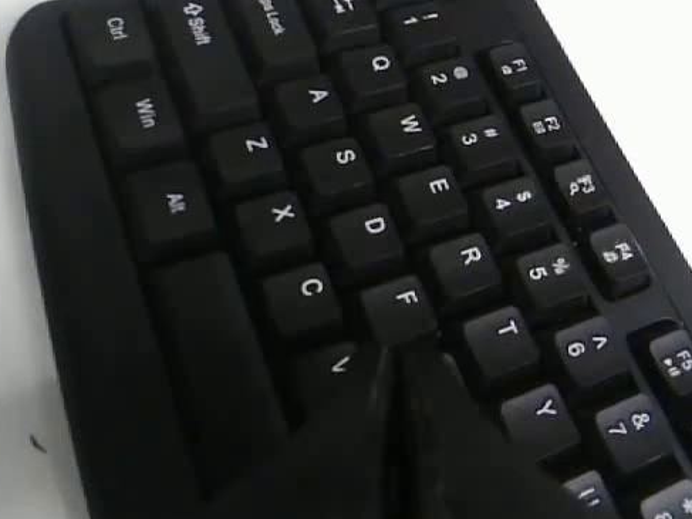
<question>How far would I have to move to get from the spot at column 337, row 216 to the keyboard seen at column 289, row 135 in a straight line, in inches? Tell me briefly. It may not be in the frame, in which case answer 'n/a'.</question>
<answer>Best guess: 1.0 in.</answer>
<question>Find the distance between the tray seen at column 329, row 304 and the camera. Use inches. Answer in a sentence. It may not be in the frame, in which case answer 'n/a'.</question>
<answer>n/a</answer>
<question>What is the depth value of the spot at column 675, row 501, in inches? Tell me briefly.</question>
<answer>Around 5.7 in.</answer>
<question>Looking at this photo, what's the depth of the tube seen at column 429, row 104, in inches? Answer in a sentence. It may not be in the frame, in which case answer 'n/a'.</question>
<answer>n/a</answer>
